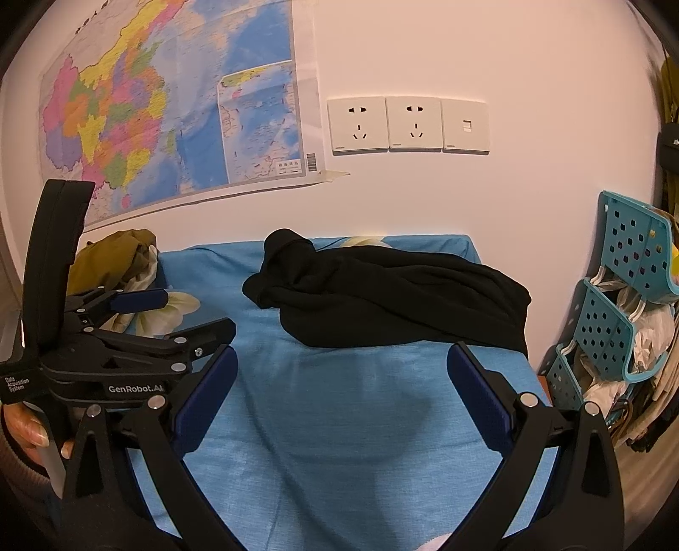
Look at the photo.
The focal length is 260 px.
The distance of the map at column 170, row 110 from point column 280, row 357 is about 17.6 inches.
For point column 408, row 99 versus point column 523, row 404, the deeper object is point column 408, row 99.
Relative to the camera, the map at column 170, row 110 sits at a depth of 12.5 inches.
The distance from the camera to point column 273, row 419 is 8.0 inches.
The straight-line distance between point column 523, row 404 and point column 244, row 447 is 8.3 inches.
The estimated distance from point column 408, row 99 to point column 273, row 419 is 17.0 inches.
